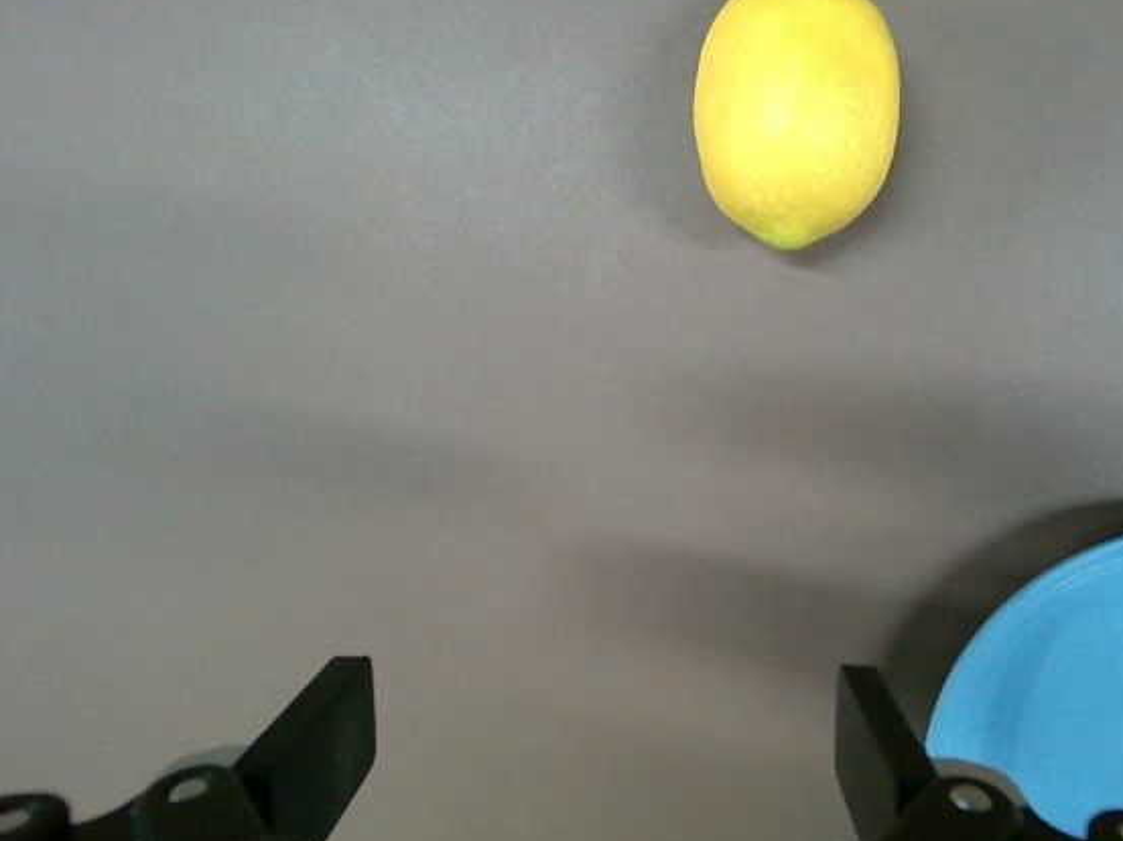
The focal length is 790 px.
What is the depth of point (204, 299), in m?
0.310
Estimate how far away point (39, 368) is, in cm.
32.1
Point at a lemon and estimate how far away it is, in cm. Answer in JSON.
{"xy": [797, 82], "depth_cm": 21.1}
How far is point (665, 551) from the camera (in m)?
0.311
